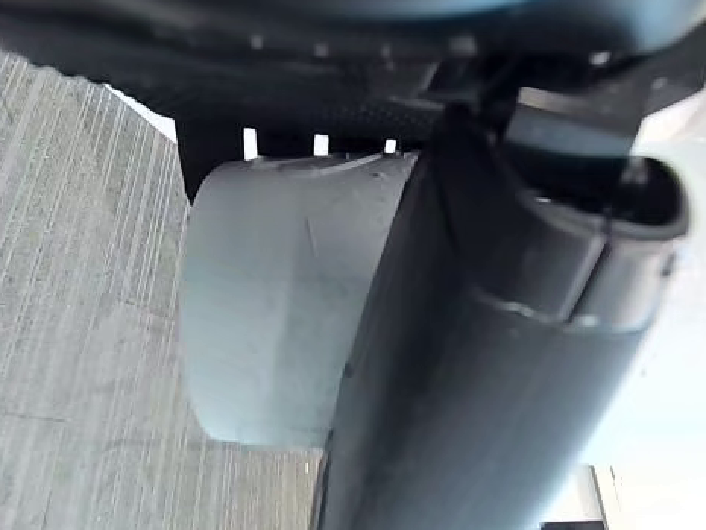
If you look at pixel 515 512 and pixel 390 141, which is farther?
pixel 390 141

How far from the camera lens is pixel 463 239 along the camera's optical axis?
0.053 m

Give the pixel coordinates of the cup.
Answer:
(269,324)

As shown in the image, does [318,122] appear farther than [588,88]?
Yes

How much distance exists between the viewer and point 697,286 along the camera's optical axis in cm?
8.4

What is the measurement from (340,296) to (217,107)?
0.041 meters

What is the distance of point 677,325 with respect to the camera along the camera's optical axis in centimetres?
8.5

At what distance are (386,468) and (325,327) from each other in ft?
0.102

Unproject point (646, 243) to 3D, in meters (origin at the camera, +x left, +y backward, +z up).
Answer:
(-0.030, -0.047, 0.002)

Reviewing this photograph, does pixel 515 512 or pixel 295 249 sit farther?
pixel 295 249

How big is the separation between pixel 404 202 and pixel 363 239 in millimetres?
28

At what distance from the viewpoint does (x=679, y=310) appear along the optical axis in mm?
85

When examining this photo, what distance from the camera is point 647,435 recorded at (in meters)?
0.093

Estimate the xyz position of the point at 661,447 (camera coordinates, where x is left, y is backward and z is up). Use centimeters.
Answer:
(-6.2, -9.3, -3.7)

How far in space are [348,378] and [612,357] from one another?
3.9 cm

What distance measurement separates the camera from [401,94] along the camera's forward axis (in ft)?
0.190

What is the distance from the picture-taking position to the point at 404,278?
2.45 inches

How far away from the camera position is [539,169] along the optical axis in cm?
5.5
